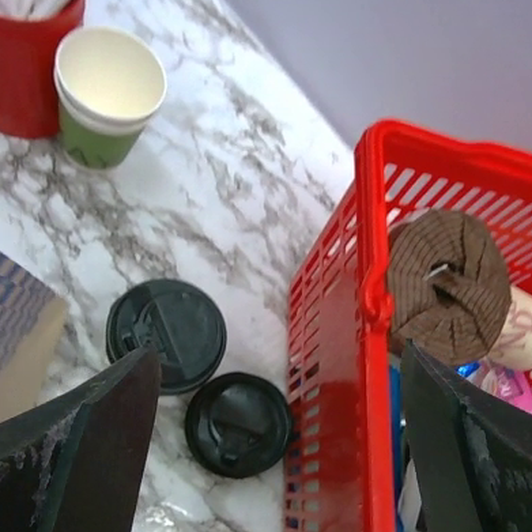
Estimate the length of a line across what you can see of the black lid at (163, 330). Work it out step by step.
Actual size ≈ 8.7 cm
Endpoints: (116, 301), (218, 363)
Apparent size = √((218 - 116)² + (363 - 301)²) = 119 px
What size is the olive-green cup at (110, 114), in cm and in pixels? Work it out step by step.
Actual size ≈ 12.5 cm
Endpoints: (110, 29), (110, 168)
Apparent size = 168 - 29 = 139 px
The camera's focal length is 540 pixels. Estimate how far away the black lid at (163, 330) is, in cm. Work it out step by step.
Distance from the camera = focal length × actual size / apparent size = 540 × 8.7 / 119 = 39.5 cm
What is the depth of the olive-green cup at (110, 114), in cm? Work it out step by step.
Distance from the camera = focal length × actual size / apparent size = 540 × 12.5 / 139 = 48.6 cm
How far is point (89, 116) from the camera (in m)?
0.430
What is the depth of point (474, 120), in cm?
55.8
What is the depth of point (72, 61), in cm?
42.9
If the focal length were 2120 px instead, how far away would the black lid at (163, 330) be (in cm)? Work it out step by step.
Distance from the camera = focal length × actual size / apparent size = 2120 × 8.7 / 119 = 155.0 cm
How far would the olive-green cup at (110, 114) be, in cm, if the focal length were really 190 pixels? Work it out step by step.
Distance from the camera = focal length × actual size / apparent size = 190 × 12.5 / 139 = 17.1 cm
